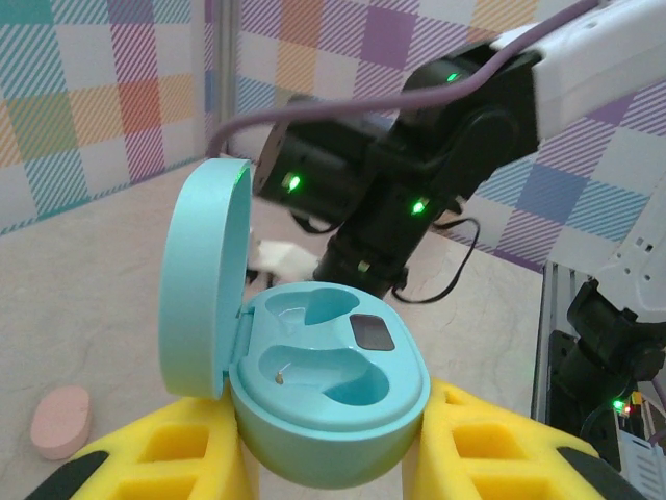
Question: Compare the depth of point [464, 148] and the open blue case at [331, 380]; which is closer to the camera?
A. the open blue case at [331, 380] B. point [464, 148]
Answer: A. the open blue case at [331, 380]

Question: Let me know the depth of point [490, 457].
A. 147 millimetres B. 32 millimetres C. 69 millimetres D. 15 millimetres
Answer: C. 69 millimetres

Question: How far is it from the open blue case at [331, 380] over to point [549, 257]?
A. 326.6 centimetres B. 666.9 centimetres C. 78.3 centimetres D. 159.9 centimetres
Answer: C. 78.3 centimetres

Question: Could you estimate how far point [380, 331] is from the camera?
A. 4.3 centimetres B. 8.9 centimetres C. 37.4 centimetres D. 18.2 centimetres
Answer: B. 8.9 centimetres

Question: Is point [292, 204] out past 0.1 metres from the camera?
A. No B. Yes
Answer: B. Yes

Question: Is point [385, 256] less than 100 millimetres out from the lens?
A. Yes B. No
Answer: B. No

